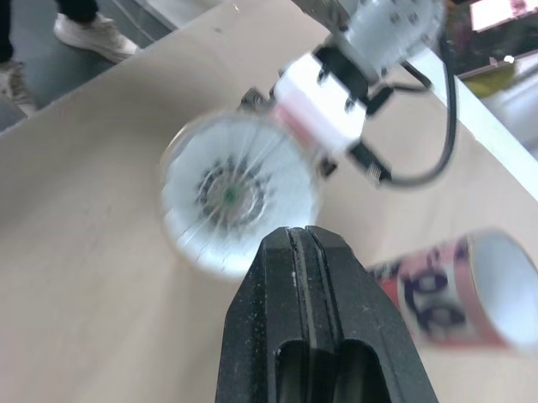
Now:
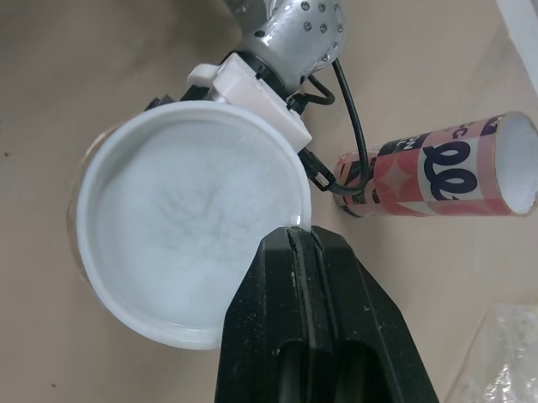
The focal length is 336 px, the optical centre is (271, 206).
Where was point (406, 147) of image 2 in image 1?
[383, 273]
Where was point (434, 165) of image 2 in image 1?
[414, 294]
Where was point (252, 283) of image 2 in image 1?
on the gripper
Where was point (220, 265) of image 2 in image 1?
out of view
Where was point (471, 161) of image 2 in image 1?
[451, 290]
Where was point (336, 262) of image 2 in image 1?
on the gripper
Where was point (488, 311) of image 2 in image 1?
out of view
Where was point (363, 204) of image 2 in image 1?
hidden
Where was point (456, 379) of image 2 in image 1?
out of view
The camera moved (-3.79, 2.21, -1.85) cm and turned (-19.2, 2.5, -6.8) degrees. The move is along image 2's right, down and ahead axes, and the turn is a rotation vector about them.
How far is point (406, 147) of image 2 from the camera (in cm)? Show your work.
In image 1: (383, 273)
Lens distortion: small
Corrected for the turn = (383, 273) rotated by (19.2, -2.5, 6.8) degrees = (363, 171)
Parallax in x = 363 - 406 = -43 px
Pixels from centre = 363 - 271 = 92 px
Depth = (focal length × move right - pixels from centre × move ahead) / parallax = (336 × (-3.79) - 92 × (-1.85)) / (-43) = (-1273.44 - (-170.2)) / (-43) = -1103.24 / (-43) = 25.7 cm
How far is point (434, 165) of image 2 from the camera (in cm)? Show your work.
In image 1: (414, 294)
Lens distortion: small
Corrected for the turn = (414, 294) rotated by (19.2, -2.5, 6.8) degrees = (388, 194)
Parallax in x = 388 - 434 = -46 px
Pixels from centre = 388 - 271 = 117 px
Depth = (focal length × move right - pixels from centre × move ahead) / parallax = (336 × (-3.79) - 117 × (-1.85)) / (-46) = (-1273.44 - (-216.45)) / (-46) = -1056.99 / (-46) = 23.0 cm
